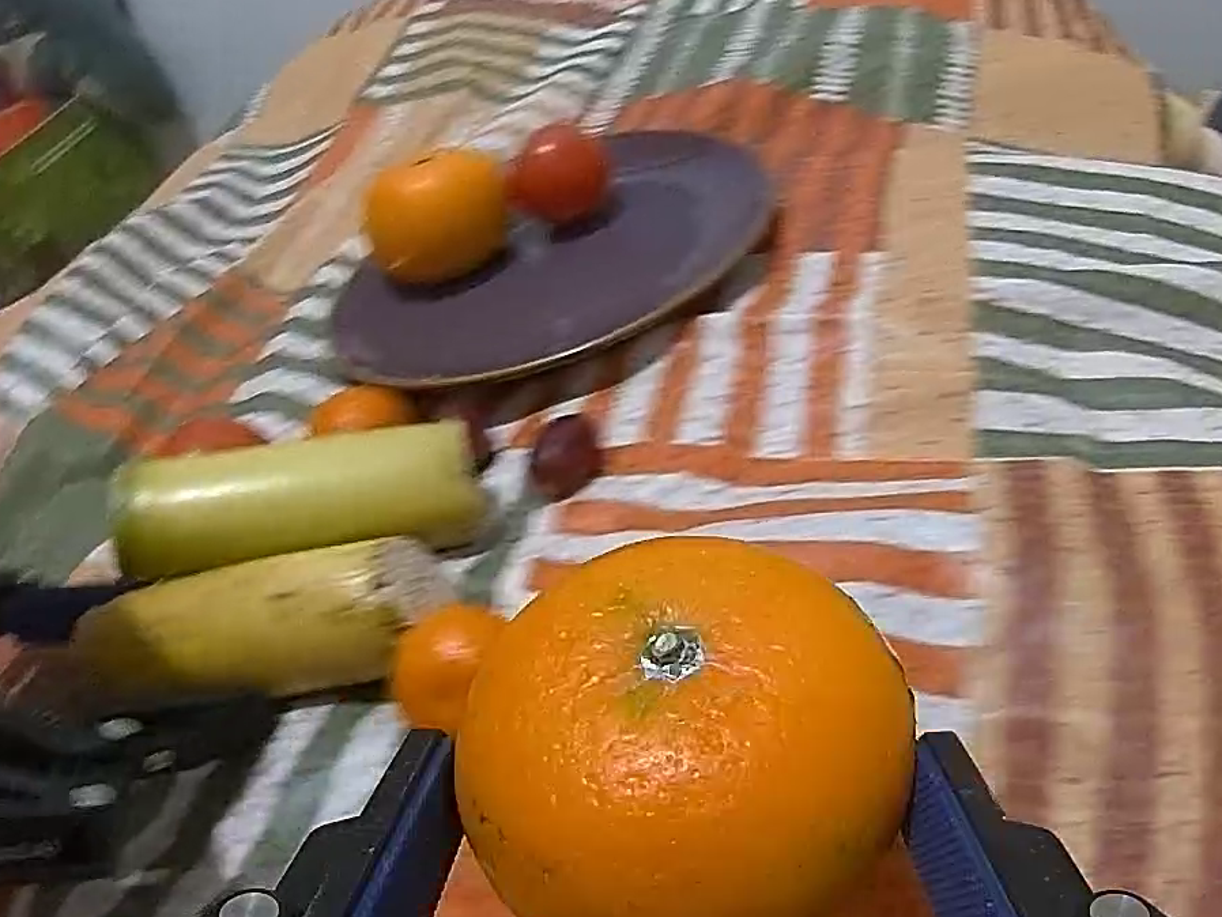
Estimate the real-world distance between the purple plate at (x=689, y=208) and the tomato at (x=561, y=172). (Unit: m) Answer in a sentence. It comes to 0.058 m.
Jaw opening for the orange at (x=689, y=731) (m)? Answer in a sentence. I'd put it at 0.059 m.
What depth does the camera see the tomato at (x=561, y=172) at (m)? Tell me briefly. Roughly 0.333 m from the viewpoint.
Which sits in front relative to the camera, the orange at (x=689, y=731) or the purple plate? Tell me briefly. The orange, it seems.
